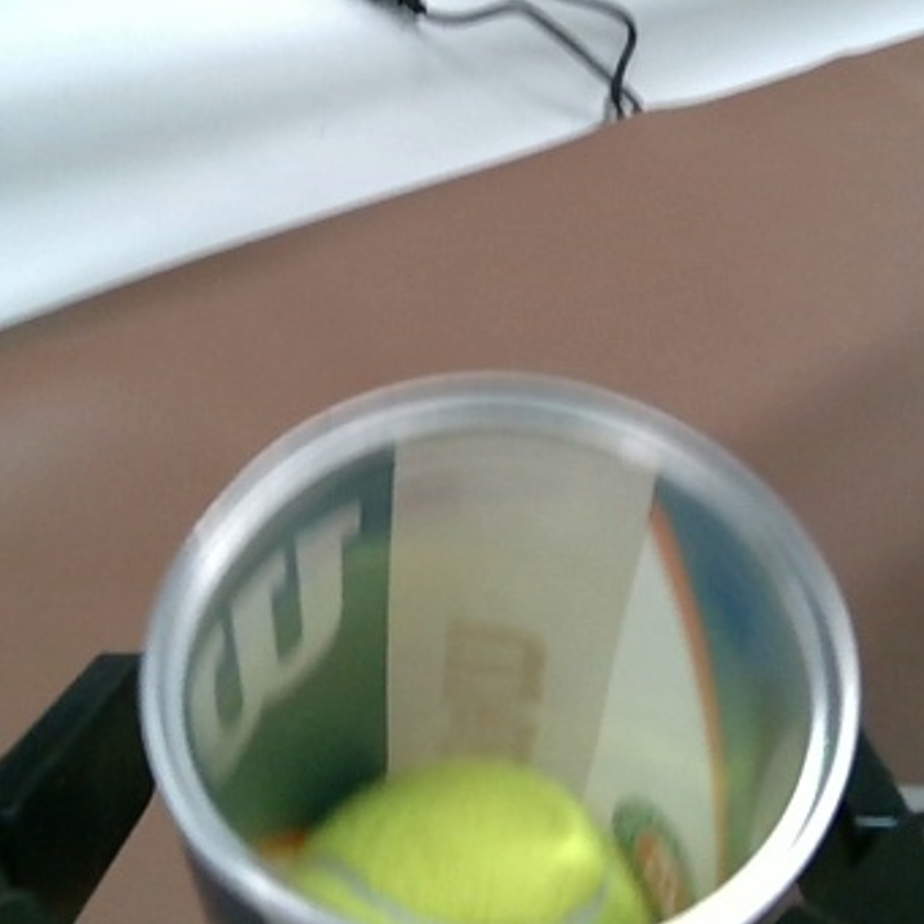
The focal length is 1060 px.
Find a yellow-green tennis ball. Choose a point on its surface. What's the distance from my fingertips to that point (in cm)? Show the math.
Where the fingertips would meet: pixel (464, 725), depth: about 16.4 cm
Yellow-green tennis ball: pixel (468, 865), depth: about 14.5 cm
Ahead = object depth - fingertip depth = 14.5 - 16.4 = -1.9 cm
Right of the fingertips: about 0.2 cm
Down from the fingertips: about 1.2 cm
Total distance = sqrt(ahead^2 + right^2 + down^2) = sqrt((-1.9)^2 + 0.2^2 + 1.2^2) = 2.3 cm
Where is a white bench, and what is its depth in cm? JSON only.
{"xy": [63, 150], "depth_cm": 55.9}
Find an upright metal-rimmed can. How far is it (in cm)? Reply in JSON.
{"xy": [498, 561], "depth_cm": 15.1}
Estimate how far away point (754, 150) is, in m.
0.602
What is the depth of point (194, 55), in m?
0.654
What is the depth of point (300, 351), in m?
0.440
